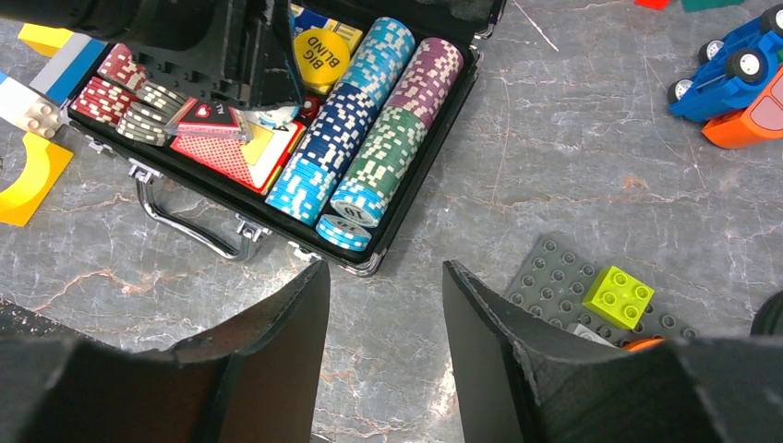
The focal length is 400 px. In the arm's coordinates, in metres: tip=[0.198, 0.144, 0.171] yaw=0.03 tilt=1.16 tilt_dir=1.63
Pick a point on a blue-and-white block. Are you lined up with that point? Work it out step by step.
Blue-and-white block: pixel (58, 78)
Spot straight below the gripper: (402, 302)
Error right in the picture ~ -0.292 m
Error up in the picture ~ 0.187 m
Picture right, in the arm's axes = (cos(yaw), sin(yaw)) = (cos(0.03), sin(0.03)) = (1.000, 0.030)
Picture up, in the arm's axes = (-sin(yaw), cos(yaw)) = (-0.030, 1.000)
Move = error right * picture right + error up * picture up = -0.292 * (1.000, 0.030) + 0.187 * (-0.030, 1.000) = (-0.298, 0.178) m
Target = tip + move = (0.198, 0.144) + (-0.298, 0.178) = (-0.100, 0.322) m
Length of the move = sqrt((-0.298)**2 + 0.178**2) = 0.347 m
Lined up (within 0.02 m)? 0.347 >= 0.02, so no
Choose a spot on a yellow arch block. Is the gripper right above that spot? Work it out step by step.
Yellow arch block: pixel (50, 157)
Spot straight below the gripper: (402, 302)
Error right in the picture ~ -0.299 m
Error up in the picture ~ 0.122 m
Picture right, in the arm's axes = (cos(yaw), sin(yaw)) = (cos(0.03), sin(0.03)) = (1.000, 0.030)
Picture up, in the arm's axes = (-sin(yaw), cos(yaw)) = (-0.030, 1.000)
Move = error right * picture right + error up * picture up = -0.299 * (1.000, 0.030) + 0.122 * (-0.030, 1.000) = (-0.303, 0.113) m
Target = tip + move = (0.198, 0.144) + (-0.303, 0.113) = (-0.105, 0.257) m
Length of the move = sqrt((-0.303)**2 + 0.113**2) = 0.323 m
Lined up (within 0.02 m)? 0.323 >= 0.02, so no
